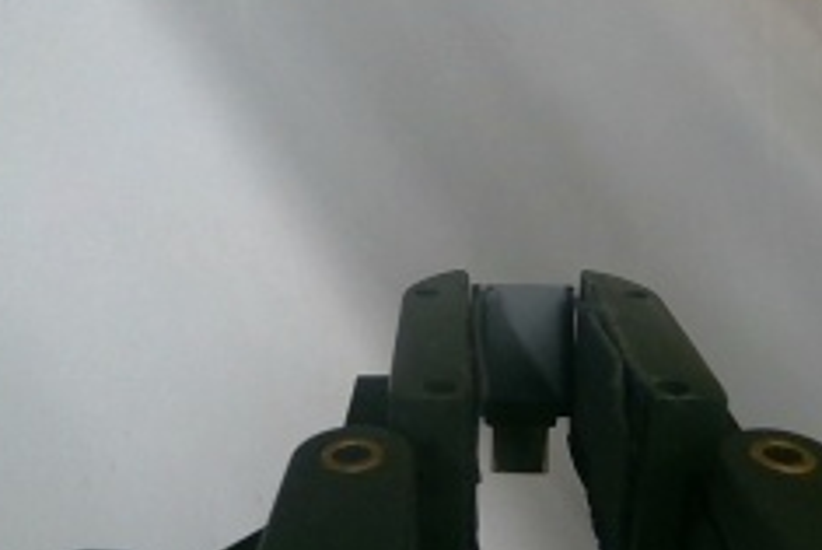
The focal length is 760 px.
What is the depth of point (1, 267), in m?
0.178
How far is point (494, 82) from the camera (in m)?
0.193
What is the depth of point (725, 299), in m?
0.179
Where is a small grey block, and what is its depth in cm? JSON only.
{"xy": [526, 352], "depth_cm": 9.5}
